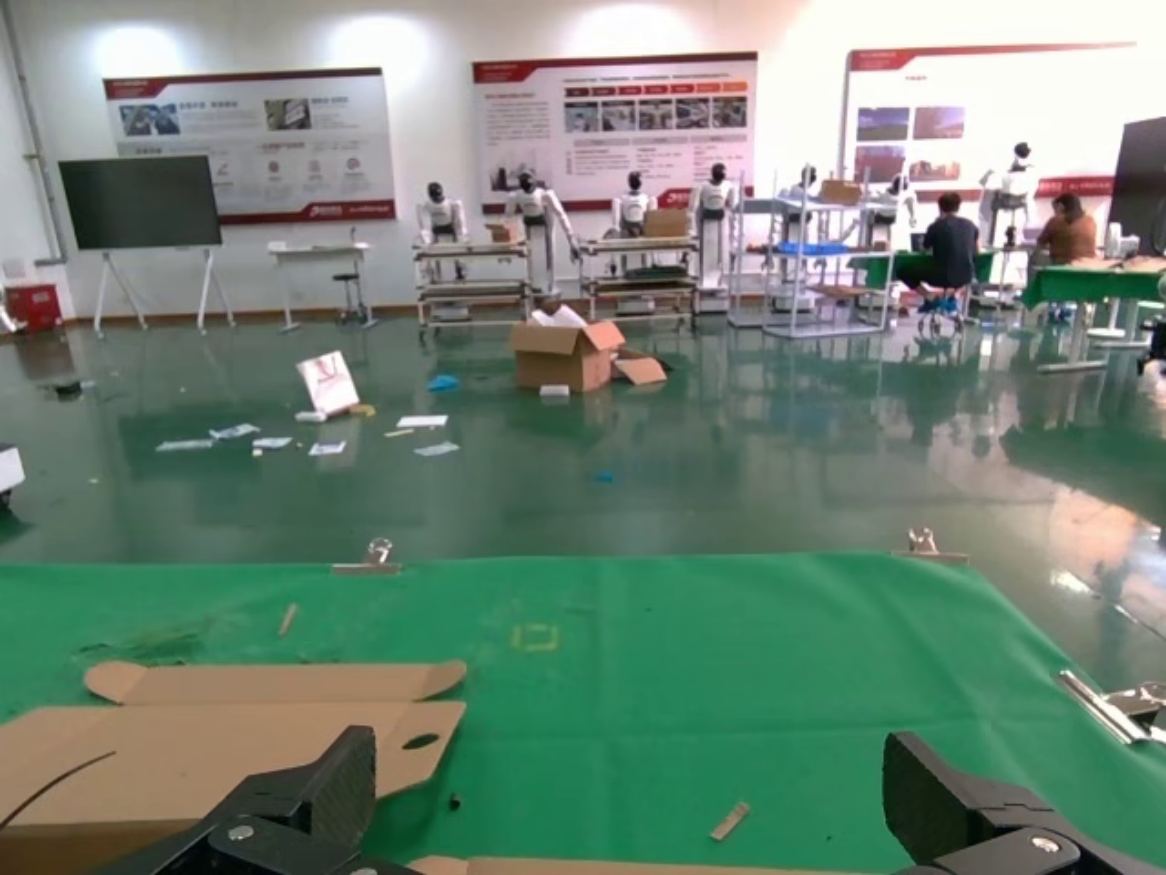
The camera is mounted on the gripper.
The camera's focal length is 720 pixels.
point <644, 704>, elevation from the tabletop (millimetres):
0
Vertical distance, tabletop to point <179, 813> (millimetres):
49
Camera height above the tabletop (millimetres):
347
